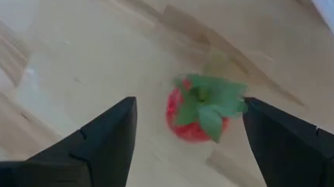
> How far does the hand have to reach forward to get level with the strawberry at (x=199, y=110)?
around 0.016 m
